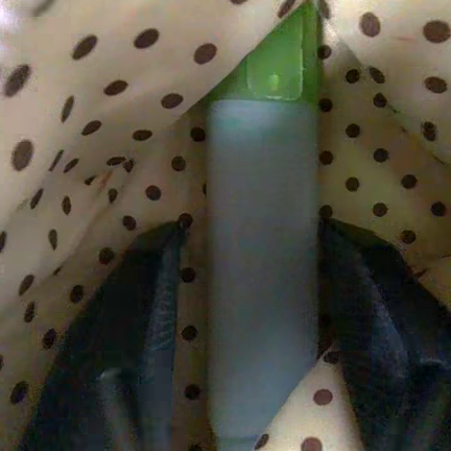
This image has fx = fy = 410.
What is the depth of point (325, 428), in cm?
8.5
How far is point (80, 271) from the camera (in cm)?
9.5
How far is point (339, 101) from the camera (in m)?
0.097
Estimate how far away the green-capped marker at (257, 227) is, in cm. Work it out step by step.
Physical size: about 2.4 cm
Opposite edges: (209, 227), (317, 228)
Size in pixels = sqrt((317 - 209)^2 + (228 - 227)^2) = 108 px
Distance = focal length * physical size / size in pixels = 410 * 2.4 / 108 = 9.1 cm
